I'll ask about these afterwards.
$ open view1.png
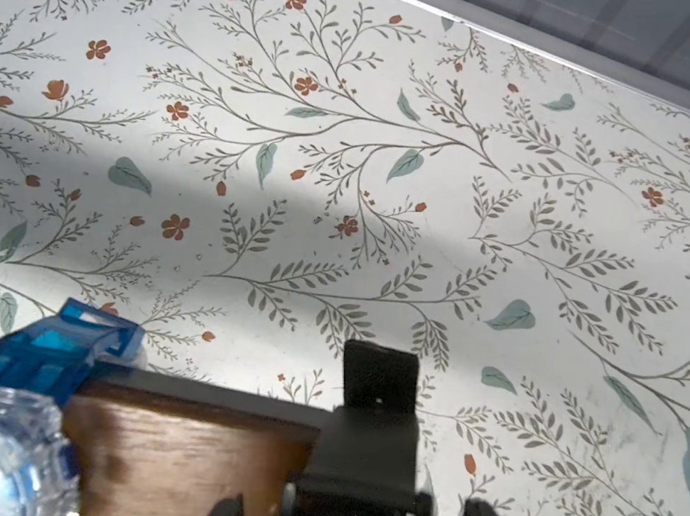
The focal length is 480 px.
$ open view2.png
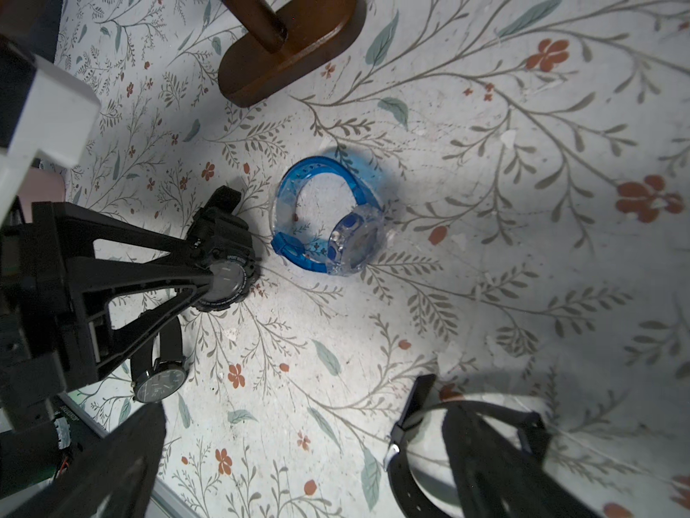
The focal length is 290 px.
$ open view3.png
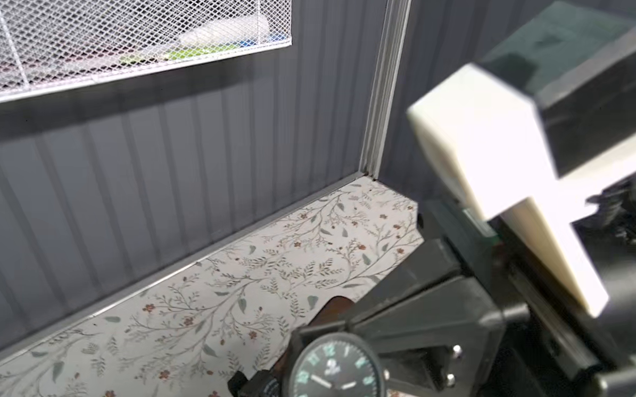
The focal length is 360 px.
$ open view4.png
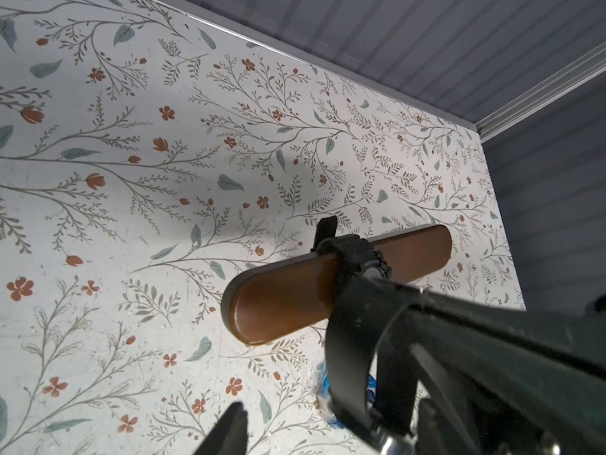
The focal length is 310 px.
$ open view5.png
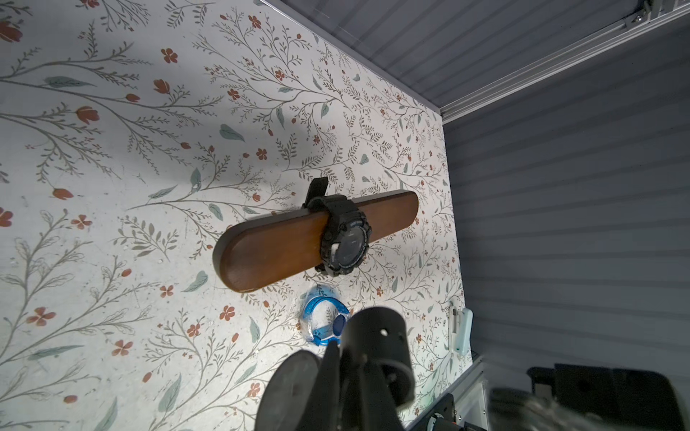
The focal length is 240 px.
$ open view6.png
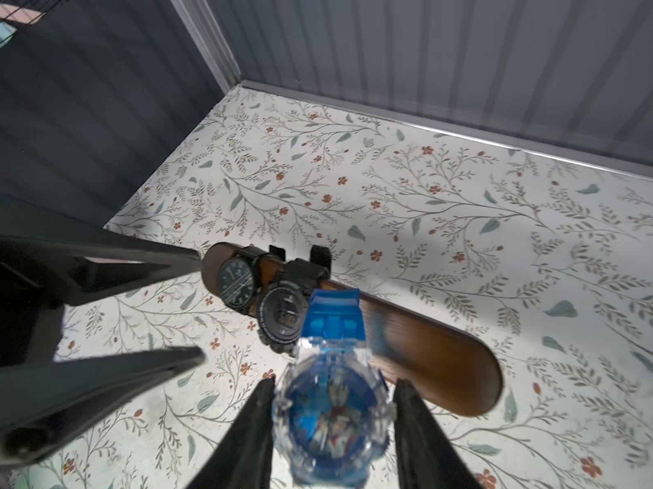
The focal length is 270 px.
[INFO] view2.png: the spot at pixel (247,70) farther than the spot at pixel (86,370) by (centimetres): 9
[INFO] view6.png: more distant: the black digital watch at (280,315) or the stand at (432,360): black digital watch
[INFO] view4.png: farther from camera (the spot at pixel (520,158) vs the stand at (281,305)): spot at pixel (520,158)
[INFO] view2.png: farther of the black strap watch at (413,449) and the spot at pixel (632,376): black strap watch at (413,449)
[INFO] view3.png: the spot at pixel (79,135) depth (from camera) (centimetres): 45
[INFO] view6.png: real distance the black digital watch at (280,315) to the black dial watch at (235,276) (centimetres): 5
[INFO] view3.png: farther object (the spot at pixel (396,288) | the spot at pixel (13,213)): spot at pixel (13,213)
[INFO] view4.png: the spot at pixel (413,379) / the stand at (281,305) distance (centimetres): 11
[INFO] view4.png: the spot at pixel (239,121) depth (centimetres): 42
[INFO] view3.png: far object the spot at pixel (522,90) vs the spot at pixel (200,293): spot at pixel (200,293)
